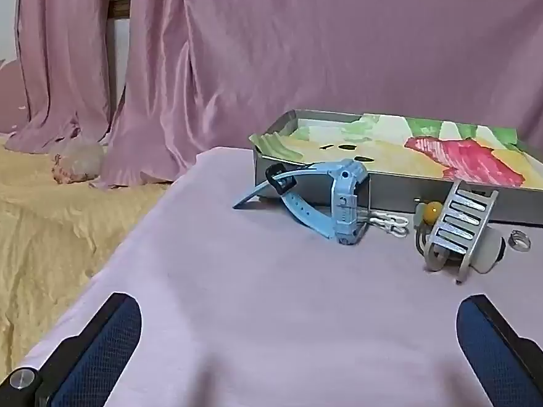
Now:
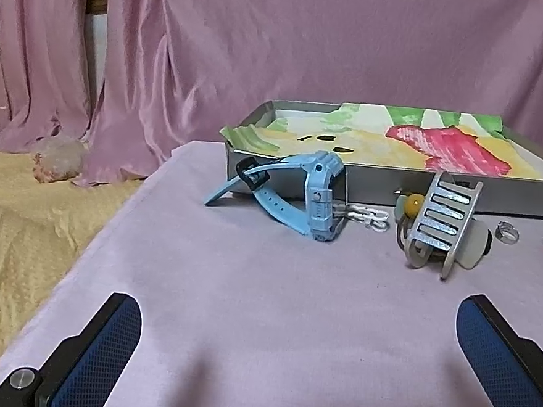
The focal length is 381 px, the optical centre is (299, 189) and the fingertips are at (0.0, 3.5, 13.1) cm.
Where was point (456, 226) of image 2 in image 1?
[472, 232]
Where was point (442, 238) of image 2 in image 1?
[459, 242]
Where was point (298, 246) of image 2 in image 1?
[322, 248]
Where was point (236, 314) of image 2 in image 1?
[258, 313]
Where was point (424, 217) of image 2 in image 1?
[443, 223]
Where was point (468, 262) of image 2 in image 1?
[482, 267]
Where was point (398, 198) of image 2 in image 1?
[418, 206]
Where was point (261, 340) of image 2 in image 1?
[281, 338]
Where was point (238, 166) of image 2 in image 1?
[267, 171]
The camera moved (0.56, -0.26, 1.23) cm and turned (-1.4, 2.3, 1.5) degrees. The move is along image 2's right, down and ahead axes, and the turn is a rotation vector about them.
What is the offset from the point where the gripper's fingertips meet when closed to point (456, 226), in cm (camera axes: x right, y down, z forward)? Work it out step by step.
In image 1: (472, 232)
Lens distortion: too large to triangulate
Depth: about 19.8 cm
Right of the camera: about 8.7 cm
Down from the camera: about 2.1 cm
Offset = (right, down, depth) - fingertips = (8.7, 2.1, 19.8) - (0.0, 3.5, 13.1) = (8.7, -1.4, 6.7) cm
Between the fingers? no
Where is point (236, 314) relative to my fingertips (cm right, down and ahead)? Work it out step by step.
In image 1: (258, 313)
Lens distortion: too large to triangulate
Depth: about 18.1 cm
Right of the camera: about -3.2 cm
Down from the camera: about 6.3 cm
Offset = (right, down, depth) - fingertips = (-3.2, 6.3, 18.1) - (0.0, 3.5, 13.1) = (-3.2, 2.8, 5.0) cm
Between the fingers? no
